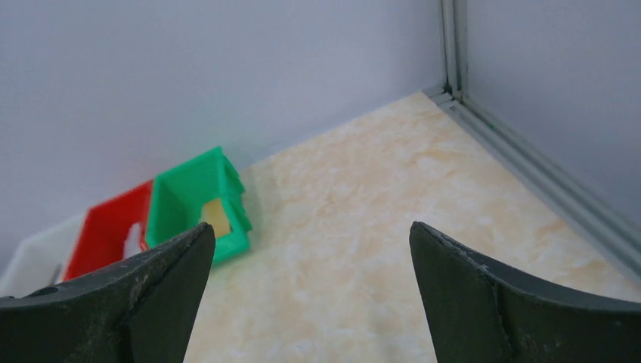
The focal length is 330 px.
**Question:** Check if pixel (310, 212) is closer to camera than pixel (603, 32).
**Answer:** no

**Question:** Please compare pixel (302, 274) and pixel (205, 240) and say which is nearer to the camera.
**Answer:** Pixel (205, 240) is nearer the lens.

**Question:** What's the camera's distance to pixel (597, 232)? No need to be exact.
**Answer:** 32 cm from the camera.

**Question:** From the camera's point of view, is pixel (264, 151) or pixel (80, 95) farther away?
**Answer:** Pixel (264, 151) is the more distant one.

